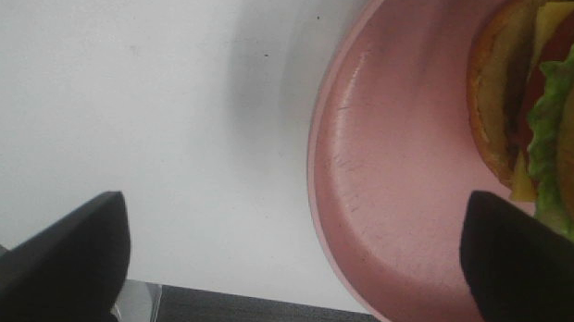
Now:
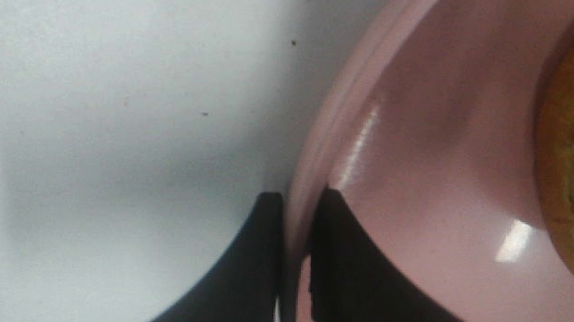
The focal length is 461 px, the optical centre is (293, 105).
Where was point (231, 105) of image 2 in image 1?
[281, 50]
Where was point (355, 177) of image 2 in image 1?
[349, 99]
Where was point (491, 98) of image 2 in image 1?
[433, 59]
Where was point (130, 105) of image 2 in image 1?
[227, 46]
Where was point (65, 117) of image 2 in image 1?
[193, 49]
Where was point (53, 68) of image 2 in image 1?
[191, 21]
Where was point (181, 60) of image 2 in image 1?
[256, 23]
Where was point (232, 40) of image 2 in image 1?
[284, 13]
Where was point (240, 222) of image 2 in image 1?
[280, 123]
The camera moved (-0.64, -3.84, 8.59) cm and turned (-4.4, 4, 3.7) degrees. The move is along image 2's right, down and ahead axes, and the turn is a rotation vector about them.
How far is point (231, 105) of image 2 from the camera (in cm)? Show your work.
Match in image 1: (281, 50)
Lens distortion: small
Corrected for the turn = (281, 50) rotated by (4.4, -4, -3.7) degrees = (244, 15)
Disparity in y = 15 − 105 = -90 px
Pixels from centre = 15 − 105 = -90 px
Depth = (focal length × move down − pixels from centre × move ahead) ÷ disparity = (461 × (-3.84) − (-90) × 8.59) ÷ (-90) = (-1770.24 − (-773.1)) ÷ (-90) = -997.14 ÷ (-90) = 11.1 cm
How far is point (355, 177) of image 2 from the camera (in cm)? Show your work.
Match in image 1: (349, 99)
Lens distortion: small
Corrected for the turn = (349, 99) rotated by (4.4, -4, -3.7) degrees = (315, 61)
Disparity in y = 61 − 177 = -116 px
Pixels from centre = 61 − 105 = -44 px
Depth = (focal length × move down − pixels from centre × move ahead) ÷ disparity = (461 × (-3.84) − (-44) × 8.59) ÷ (-116) = (-1770.24 − (-377.96)) ÷ (-116) = -1392.28 ÷ (-116) = 12.0 cm
